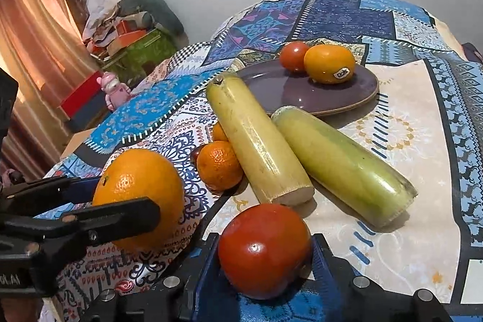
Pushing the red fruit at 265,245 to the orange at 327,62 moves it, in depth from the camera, farther
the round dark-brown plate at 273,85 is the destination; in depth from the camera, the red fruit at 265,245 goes farther
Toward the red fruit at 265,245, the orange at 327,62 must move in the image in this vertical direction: down.
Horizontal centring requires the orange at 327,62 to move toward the left.
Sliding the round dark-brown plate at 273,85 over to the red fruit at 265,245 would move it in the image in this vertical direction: down.
